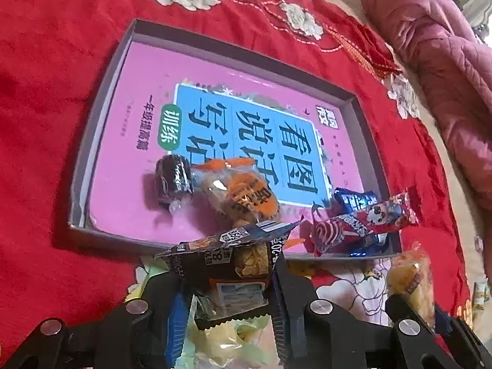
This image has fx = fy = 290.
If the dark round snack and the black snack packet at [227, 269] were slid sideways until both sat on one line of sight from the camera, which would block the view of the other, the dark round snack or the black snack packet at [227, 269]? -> the black snack packet
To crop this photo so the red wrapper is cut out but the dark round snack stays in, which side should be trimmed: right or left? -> right
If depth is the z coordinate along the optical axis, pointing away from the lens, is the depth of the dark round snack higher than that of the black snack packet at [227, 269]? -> yes
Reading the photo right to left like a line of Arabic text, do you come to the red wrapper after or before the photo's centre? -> before
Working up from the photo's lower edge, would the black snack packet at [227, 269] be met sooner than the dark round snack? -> yes
